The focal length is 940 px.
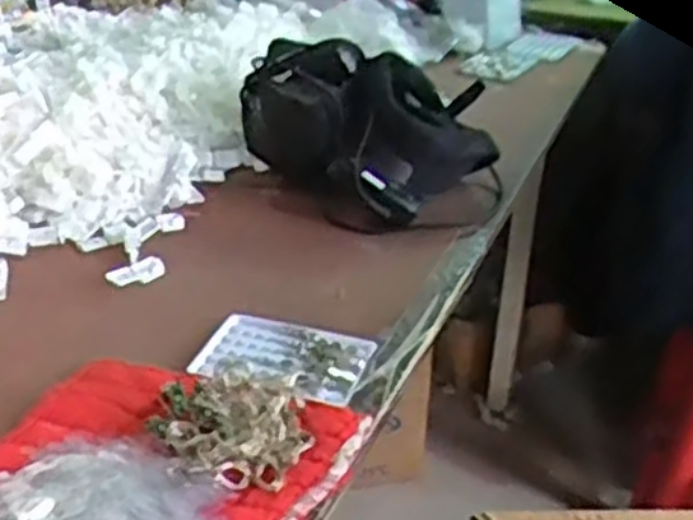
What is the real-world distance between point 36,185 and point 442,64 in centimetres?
84.7

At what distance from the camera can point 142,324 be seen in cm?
82.9

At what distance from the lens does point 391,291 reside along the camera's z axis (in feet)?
2.897

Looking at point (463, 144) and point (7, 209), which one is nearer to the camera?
point (7, 209)

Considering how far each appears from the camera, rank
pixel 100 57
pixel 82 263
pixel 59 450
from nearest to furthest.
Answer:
pixel 59 450
pixel 82 263
pixel 100 57

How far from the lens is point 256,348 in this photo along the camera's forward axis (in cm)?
76.6

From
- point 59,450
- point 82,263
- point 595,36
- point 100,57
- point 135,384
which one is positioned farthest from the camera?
point 595,36

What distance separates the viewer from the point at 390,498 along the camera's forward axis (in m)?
1.714

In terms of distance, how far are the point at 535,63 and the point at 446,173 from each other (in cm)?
62.7

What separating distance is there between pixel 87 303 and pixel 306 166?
0.330m

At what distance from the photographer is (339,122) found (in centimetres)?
103.8

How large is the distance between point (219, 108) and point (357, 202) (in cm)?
26.8

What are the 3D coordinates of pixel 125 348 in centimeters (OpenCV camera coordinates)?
(-19.0, 7.6, 80.2)

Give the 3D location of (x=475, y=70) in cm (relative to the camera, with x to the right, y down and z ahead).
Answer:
(21.7, -31.8, 159.6)

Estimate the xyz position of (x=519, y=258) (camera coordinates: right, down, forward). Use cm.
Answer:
(32.6, -0.4, 179.7)

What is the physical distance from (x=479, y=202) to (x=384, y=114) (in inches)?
6.65

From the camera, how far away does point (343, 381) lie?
0.729 meters

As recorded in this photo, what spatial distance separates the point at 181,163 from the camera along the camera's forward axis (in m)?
1.054

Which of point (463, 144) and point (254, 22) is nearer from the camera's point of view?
point (463, 144)

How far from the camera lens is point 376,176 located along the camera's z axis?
985 millimetres

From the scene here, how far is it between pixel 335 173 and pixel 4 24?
80.4cm

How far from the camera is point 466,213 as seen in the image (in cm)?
107.2

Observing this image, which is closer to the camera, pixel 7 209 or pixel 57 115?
pixel 7 209
